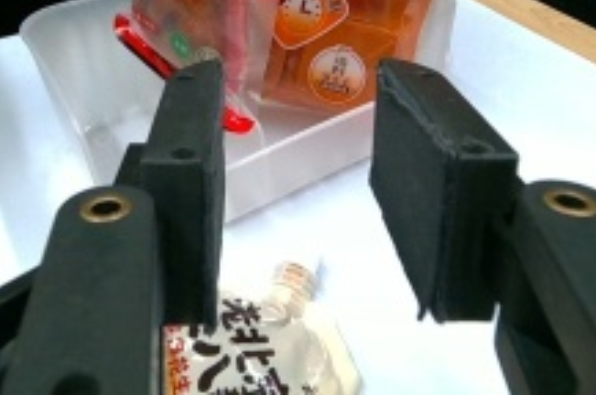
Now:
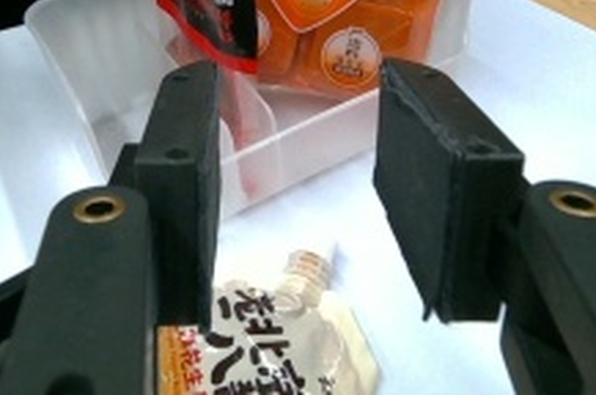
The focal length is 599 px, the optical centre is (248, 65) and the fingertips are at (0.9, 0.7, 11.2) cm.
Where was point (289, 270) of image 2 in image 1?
[275, 281]
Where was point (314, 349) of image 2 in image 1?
[298, 358]
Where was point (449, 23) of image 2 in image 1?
[431, 43]
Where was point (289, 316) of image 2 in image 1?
[274, 326]
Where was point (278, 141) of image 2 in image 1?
[267, 154]
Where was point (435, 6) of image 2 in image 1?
[419, 27]
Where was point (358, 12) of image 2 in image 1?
[344, 31]
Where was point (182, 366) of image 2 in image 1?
[170, 373]
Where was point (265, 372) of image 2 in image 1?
[250, 380]
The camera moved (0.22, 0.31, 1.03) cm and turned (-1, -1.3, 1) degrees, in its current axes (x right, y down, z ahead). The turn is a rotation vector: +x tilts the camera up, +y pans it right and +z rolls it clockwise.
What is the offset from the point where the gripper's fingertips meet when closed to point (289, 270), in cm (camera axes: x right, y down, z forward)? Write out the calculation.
In image 1: (275, 281)
Lens distortion: small
Corrected for the turn = (275, 281) rotated by (1, 1.3, -1) degrees = (292, 269)
Disparity in x = 292 − 289 = 3 px, too small to triangulate
Estimated depth ≈ 27.9 cm
Right of the camera = (x − centre x) × depth / focal length = (289 − 248) × 27.9 / 599 = 1.9 cm
Down from the camera = (y − centre y) × depth / focal length = (270 − 65) × 27.9 / 599 = 9.5 cm
Offset = (right, down, depth) − fingertips = (1.9, 9.5, 27.9) − (0.9, 0.7, 11.2) = (1.0, 8.8, 16.7) cm
Would closing now pinch that exact spot? no
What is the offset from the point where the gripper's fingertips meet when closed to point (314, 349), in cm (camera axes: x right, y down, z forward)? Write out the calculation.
In image 1: (298, 358)
Lens distortion: small
Corrected for the turn = (298, 358) rotated by (1, 1.3, -1) degrees = (316, 345)
Disparity in y = 345 − 349 = -4 px, too small to triangulate
Estimated depth ≈ 24.8 cm
Right of the camera = (x − centre x) × depth / focal length = (314 − 248) × 24.8 / 599 = 2.7 cm
Down from the camera = (y − centre y) × depth / focal length = (349 − 65) × 24.8 / 599 = 11.8 cm
Offset = (right, down, depth) − fingertips = (2.7, 11.8, 24.8) − (0.9, 0.7, 11.2) = (1.8, 11.1, 13.6) cm
Would closing now pinch that exact spot? no
